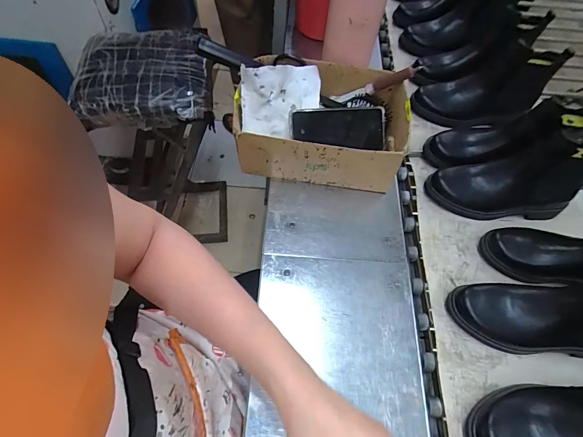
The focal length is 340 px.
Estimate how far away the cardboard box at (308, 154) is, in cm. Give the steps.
Endpoints: (232, 126), (410, 126)
True size ≈ 31.7 cm
Apparent size = 410 − 232 = 178 px
Distance from the camera = focal length × true size / apparent size = 340 × 31.7 / 178 = 60.6 cm
